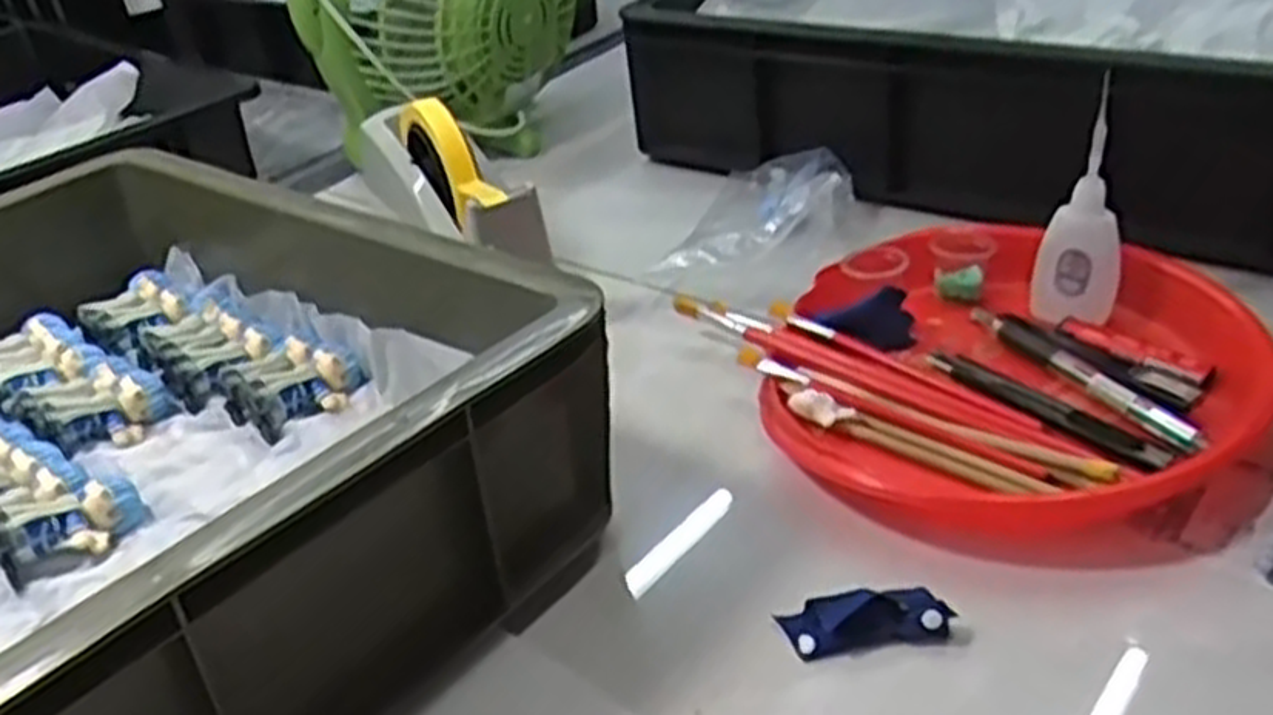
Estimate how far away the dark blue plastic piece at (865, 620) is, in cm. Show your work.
Endpoints: (786, 637), (956, 612)
True size ~ 7.0 cm
Size in pixels = sqrt((956 - 786)**2 + (637 - 612)**2) = 172 px
Focal length ~ 1100 px
Depth = focal length * true size / size in pixels = 1100 * 7.0 / 172 = 44.8 cm
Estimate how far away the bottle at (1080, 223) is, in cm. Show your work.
Endpoints: (1105, 71), (1105, 323)
True size ~ 13.7 cm
Size in pixels = 323 - 71 = 252 px
Depth = focal length * true size / size in pixels = 1100 * 13.7 / 252 = 59.8 cm
